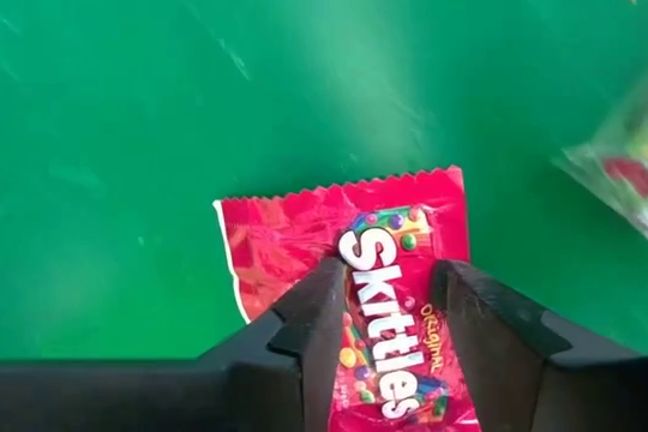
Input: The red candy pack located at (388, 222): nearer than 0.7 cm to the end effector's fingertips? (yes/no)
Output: no
